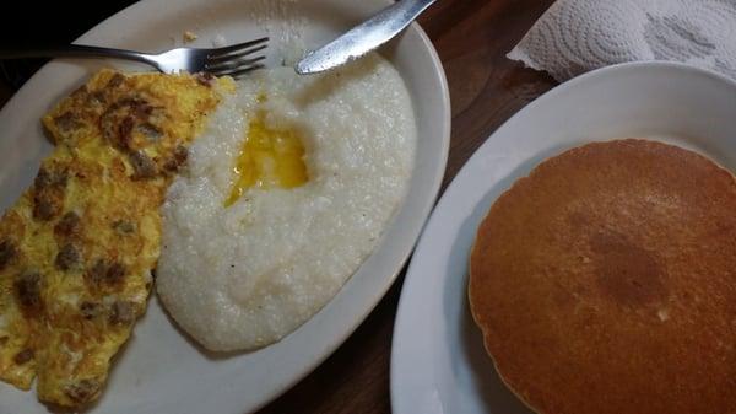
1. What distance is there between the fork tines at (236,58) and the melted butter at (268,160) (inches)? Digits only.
2.9
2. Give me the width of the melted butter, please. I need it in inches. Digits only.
1.5
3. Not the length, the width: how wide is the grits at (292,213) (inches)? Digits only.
4.2
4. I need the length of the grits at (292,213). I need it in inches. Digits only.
6.9
